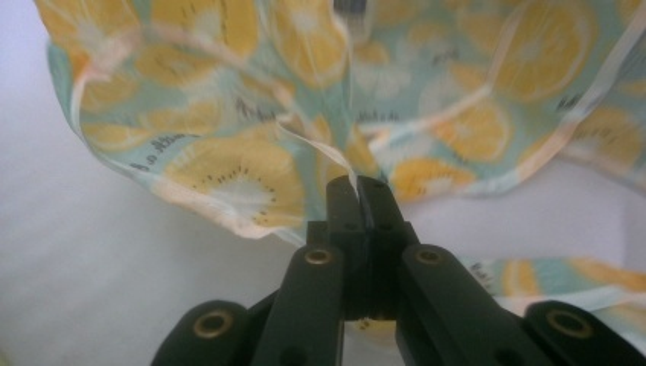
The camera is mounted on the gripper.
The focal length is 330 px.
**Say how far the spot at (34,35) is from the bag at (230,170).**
They're about 22.0 cm apart.

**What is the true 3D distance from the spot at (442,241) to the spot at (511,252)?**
~3.3 cm

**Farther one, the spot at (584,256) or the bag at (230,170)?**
the spot at (584,256)

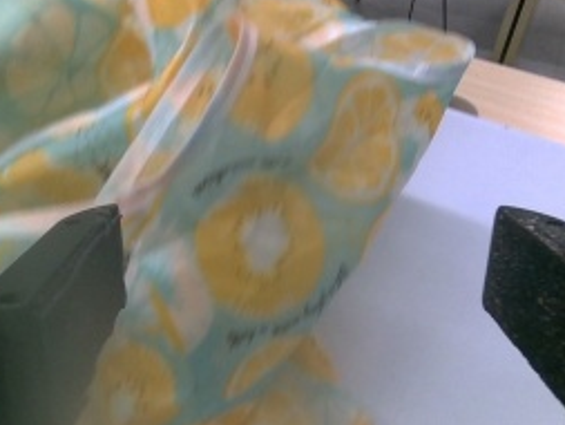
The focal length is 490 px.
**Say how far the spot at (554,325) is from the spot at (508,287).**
They're about 1.2 cm apart.

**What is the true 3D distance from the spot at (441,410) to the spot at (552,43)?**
~165.0 cm

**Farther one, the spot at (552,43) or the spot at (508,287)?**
the spot at (552,43)

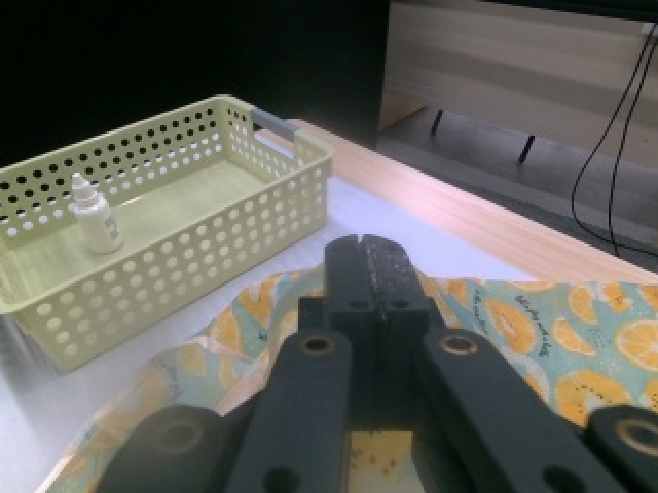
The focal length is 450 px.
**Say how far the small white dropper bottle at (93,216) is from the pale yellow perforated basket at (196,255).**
They're about 12.8 cm apart.

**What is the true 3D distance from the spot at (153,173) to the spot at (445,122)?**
~182.9 cm

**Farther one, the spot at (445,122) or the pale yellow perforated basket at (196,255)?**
the spot at (445,122)

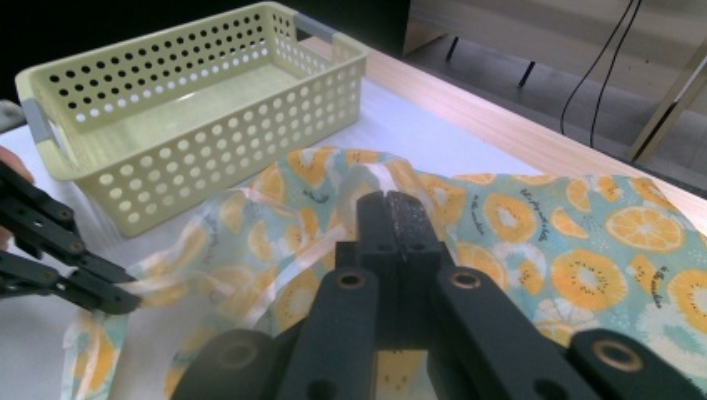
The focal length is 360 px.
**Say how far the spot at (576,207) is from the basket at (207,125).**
They're about 31.5 cm apart.

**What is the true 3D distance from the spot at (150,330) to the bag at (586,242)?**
~33.0 cm

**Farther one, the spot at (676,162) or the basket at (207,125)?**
the spot at (676,162)

